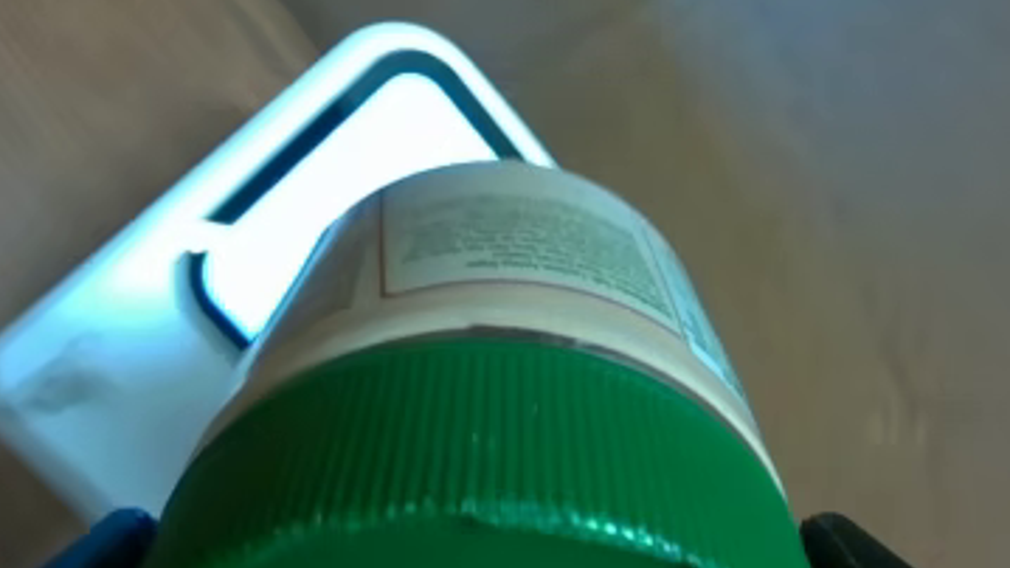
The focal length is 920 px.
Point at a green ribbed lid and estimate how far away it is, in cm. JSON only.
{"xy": [479, 549], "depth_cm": 6.5}
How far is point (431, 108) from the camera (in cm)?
21.6
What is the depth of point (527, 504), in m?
0.07
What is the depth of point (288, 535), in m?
0.07
